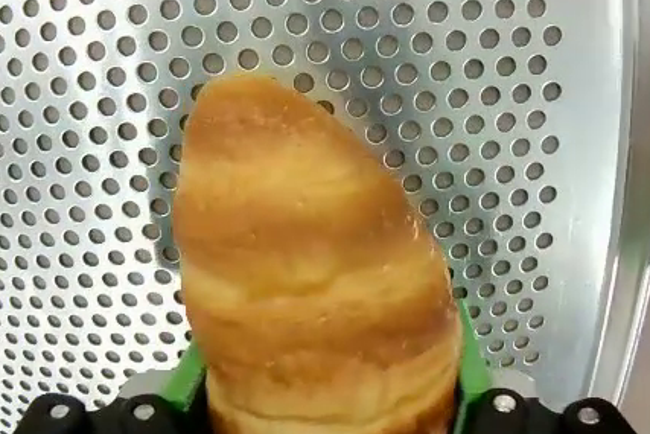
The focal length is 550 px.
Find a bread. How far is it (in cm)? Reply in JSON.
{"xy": [323, 314], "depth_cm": 9.3}
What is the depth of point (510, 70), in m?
0.125
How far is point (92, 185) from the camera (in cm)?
13.3
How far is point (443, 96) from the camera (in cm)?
12.6
